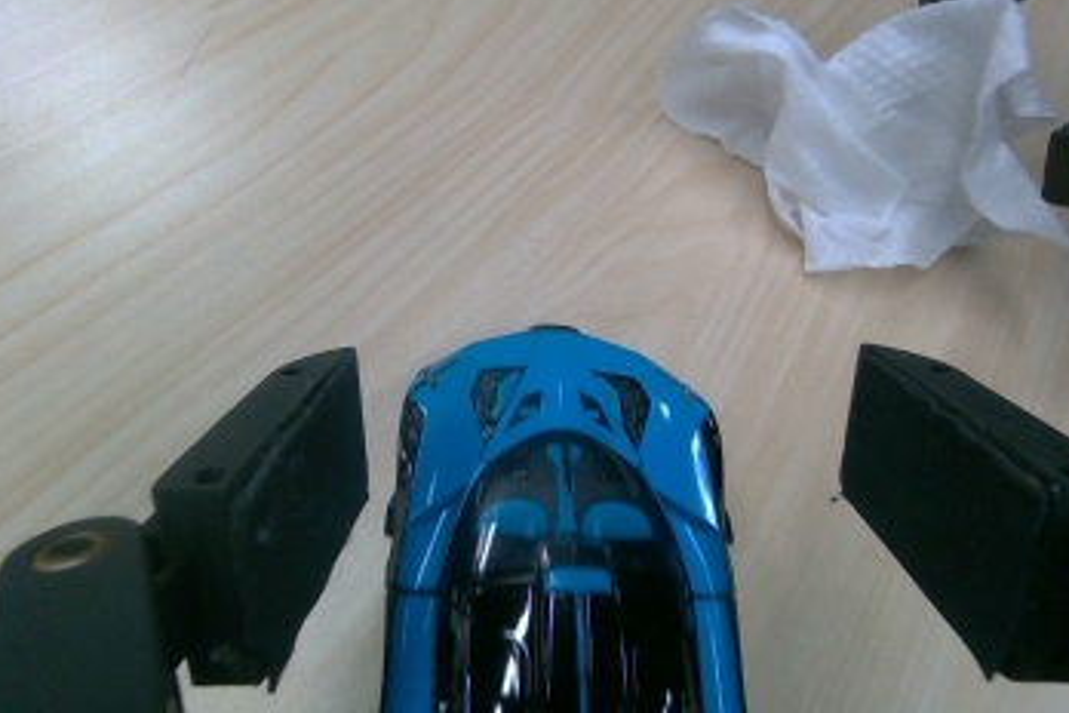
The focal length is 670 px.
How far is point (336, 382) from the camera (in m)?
0.085
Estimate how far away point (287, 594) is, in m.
0.072
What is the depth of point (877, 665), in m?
0.143
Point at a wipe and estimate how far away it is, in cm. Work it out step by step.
Location: (877, 127)
Endpoints: (862, 39), (871, 266)
Size in pixels = sqrt((871 - 862)**2 + (266 - 39)**2) = 227 px
Real size ~ 6.6 cm
Depth = focal length * real size / size in pixels = 670 * 6.6 / 227 = 19.5 cm
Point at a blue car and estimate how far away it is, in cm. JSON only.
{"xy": [560, 585], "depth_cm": 9.3}
